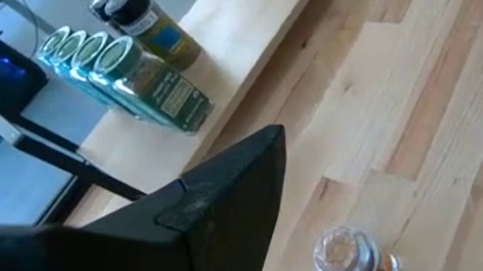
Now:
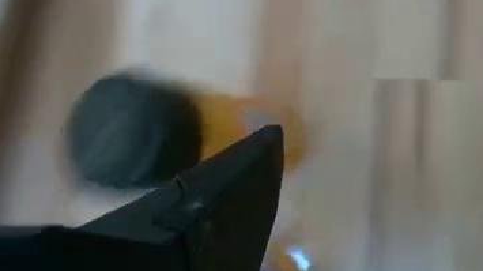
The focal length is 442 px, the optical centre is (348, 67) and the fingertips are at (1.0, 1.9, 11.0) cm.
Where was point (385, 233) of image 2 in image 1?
[457, 268]
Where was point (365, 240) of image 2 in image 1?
[441, 268]
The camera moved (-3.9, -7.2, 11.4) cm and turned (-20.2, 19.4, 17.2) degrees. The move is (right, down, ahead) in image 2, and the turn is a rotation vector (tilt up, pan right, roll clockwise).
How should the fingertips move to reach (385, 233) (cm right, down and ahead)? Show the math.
Same point in image 1: (457, 268)
Lens distortion: small
Without the rotation = (457, 268) rotated by (20.2, -19.4, -17.2) degrees = (330, 82)
Parallax in y = 82 - 233 = -151 px
Pixels from centre = 82 - 67 = 15 px
Depth = (focal length * move down - pixels from centre * move ahead) / parallax = (442 * (-7.2) - 15 * 11.4) / (-151) = (-3182.4 - 171) / (-151) = -3353.4 / (-151) = 22.2 cm
Right of the camera = (x - centre x) * depth / focal length = (385 - 348) * 22.2 / 442 = 1.9 cm
Down from the camera = (y - centre y) * depth / focal length = (233 - 67) * 22.2 / 442 = 8.3 cm
From the fingertips = (right, down, depth) - fingertips = (1.9, 8.3, 22.2) - (1.0, 1.9, 11.0) = (0.9, 6.4, 11.2) cm
Between the fingers? no
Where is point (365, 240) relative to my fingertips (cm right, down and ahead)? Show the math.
Same point in image 1: (441, 268)
Lens distortion: small
Without the rotation = (441, 268) rotated by (20.2, -19.4, -17.2) degrees = (316, 87)
Parallax in y = 87 - 240 = -153 px
Pixels from centre = 87 - 67 = 20 px
Depth = (focal length * move down - pixels from centre * move ahead) / parallax = (442 * (-7.2) - 20 * 11.4) / (-153) = (-3182.4 - 228) / (-153) = -3410.4 / (-153) = 22.3 cm
Right of the camera = (x - centre x) * depth / focal length = (365 - 348) * 22.3 / 442 = 0.9 cm
Down from the camera = (y - centre y) * depth / focal length = (240 - 67) * 22.3 / 442 = 8.7 cm
From the fingertips = (right, down, depth) - fingertips = (0.9, 8.7, 22.3) - (1.0, 1.9, 11.0) = (-0.1, 6.8, 11.3) cm
Between the fingers? no
